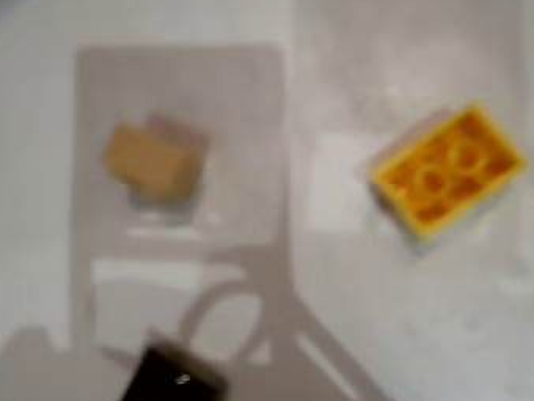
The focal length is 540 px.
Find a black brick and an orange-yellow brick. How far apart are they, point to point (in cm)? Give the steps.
Black brick: at (170, 400), depth ≈ 10.4 cm
Orange-yellow brick: at (446, 170), depth ≈ 10.4 cm
Gap across the image ≈ 6.8 cm
Depth gap = 10.4 - 10.4 = 0.0 cm
Straight-line distance = sqrt(gap across the image^2 + depth gap^2) = sqrt(6.8^2 + 0.0^2) = 6.8 cm
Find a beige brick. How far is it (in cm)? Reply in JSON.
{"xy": [154, 161], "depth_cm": 10.5}
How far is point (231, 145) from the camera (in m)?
0.118
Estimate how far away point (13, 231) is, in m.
0.123
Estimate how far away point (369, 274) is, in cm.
11.0
